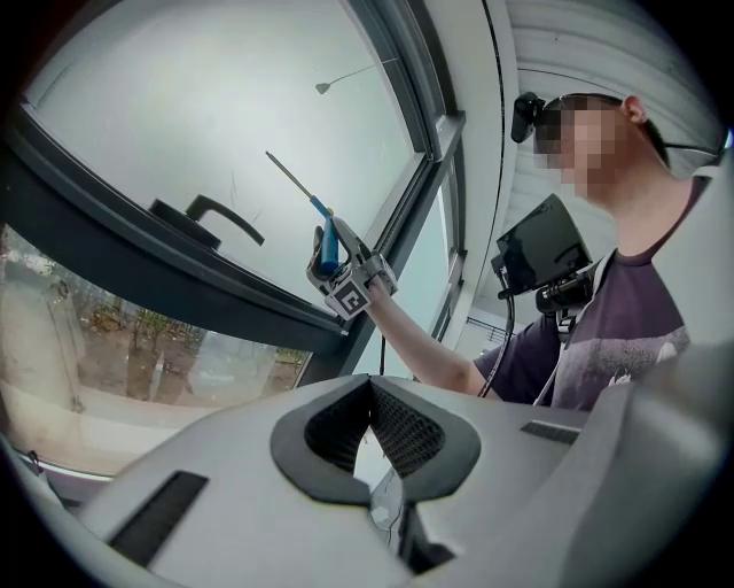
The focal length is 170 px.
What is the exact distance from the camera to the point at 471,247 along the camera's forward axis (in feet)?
6.624

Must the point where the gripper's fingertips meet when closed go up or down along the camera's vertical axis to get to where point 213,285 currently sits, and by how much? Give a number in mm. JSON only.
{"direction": "up", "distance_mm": 63}

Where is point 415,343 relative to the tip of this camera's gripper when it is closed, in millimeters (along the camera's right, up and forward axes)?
(84, -44, 200)

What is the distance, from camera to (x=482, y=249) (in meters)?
1.965

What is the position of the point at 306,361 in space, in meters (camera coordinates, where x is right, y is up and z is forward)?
(-0.196, -0.227, 0.528)

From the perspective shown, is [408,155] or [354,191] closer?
[354,191]

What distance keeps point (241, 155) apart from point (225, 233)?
0.142m

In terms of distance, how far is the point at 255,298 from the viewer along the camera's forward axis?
256mm

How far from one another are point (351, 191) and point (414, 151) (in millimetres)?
441

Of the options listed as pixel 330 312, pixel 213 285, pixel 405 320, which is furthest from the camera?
pixel 330 312

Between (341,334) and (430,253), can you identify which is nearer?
(341,334)

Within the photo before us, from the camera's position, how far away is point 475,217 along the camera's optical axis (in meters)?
1.557

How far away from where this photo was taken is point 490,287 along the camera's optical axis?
282.9 centimetres

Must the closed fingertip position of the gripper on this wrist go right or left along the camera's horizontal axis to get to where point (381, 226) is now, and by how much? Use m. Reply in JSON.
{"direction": "right", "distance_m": 0.040}

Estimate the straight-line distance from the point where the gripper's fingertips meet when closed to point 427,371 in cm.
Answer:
25.0

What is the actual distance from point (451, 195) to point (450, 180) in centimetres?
17.4

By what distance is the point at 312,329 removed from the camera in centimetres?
39.6

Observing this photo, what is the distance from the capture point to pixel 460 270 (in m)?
2.194

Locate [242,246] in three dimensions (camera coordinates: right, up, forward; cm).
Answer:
(-22.9, 8.4, 27.4)

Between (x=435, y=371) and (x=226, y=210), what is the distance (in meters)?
0.453

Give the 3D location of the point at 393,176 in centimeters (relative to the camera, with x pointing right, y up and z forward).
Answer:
(10.3, 43.8, 58.0)

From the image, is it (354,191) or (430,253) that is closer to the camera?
(354,191)

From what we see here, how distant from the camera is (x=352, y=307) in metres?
0.269

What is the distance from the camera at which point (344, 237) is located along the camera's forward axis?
0.310 m

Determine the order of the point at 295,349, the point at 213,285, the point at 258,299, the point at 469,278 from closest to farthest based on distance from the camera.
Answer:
1. the point at 213,285
2. the point at 258,299
3. the point at 295,349
4. the point at 469,278

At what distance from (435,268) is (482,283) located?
78.45 inches

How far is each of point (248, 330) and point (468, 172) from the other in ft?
5.703
